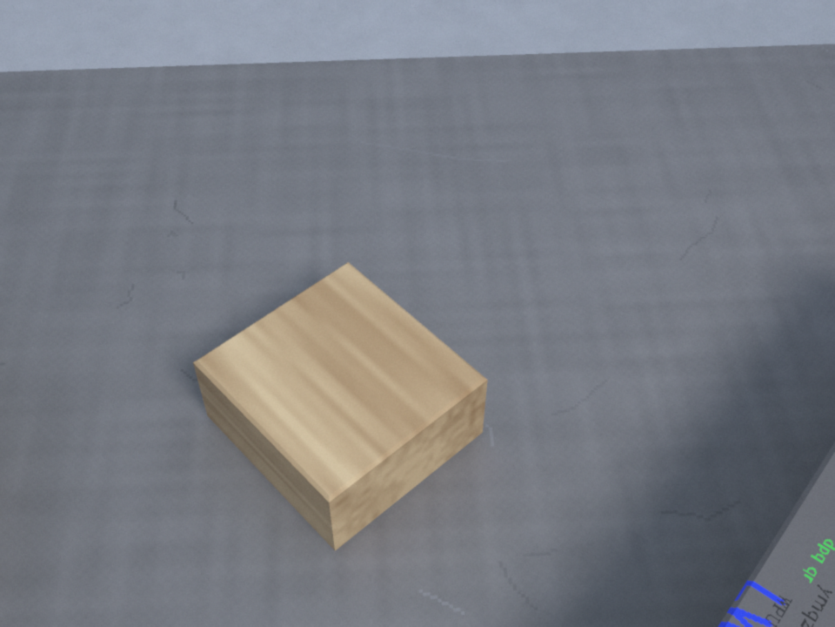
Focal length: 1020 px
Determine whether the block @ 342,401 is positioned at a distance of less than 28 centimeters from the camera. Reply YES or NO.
YES
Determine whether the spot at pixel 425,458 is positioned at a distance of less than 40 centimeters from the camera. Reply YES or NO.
YES
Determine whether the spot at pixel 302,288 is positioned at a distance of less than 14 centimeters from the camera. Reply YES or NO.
NO
